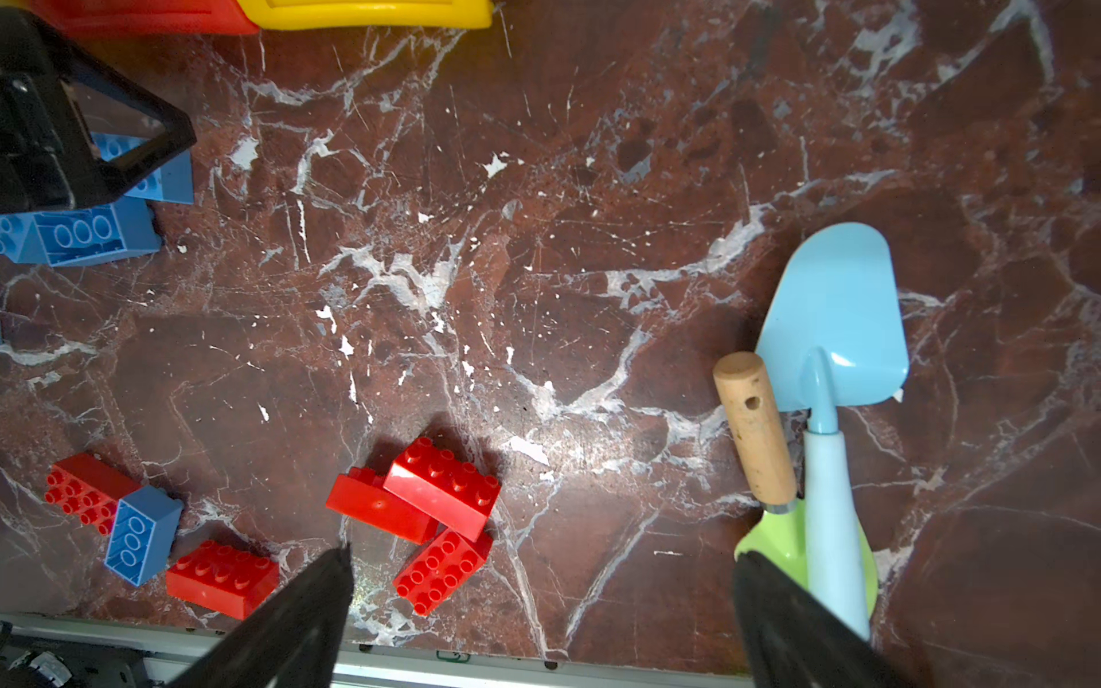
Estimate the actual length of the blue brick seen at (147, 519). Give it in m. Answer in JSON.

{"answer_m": 0.073}

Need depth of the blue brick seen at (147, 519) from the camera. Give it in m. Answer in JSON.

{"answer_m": 0.288}

